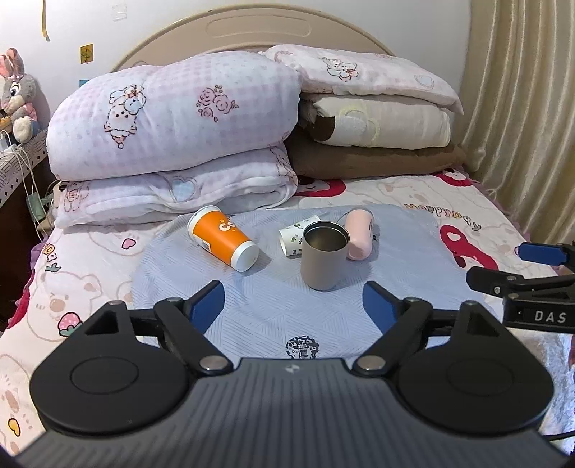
Prompt: Given the surface at (x=438, y=302) and the blue mat at (x=402, y=252), return the one closer to the camera.
Response: The surface at (x=438, y=302)

Prompt: What distance separates the grey cup at (x=324, y=260) from the camera, in millimetres? Roughly is fine.
Response: Roughly 415 mm

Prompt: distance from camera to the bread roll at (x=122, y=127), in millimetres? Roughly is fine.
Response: I don't see the bread roll anywhere in the frame.

Prompt: Say whether the surface at (x=307, y=350) is located less than 200 mm from the camera that shot this.
Response: No

